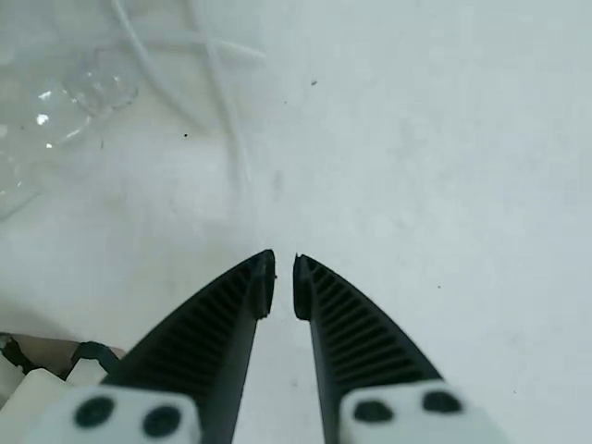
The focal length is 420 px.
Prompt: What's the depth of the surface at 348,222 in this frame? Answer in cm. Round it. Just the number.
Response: 19

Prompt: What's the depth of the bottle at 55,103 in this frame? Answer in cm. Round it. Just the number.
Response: 17

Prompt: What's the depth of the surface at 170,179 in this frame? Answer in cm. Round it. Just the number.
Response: 18

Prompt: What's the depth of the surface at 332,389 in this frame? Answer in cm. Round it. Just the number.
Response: 8

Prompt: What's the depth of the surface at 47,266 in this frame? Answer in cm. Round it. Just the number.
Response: 21

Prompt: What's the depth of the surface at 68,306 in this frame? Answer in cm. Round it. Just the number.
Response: 22

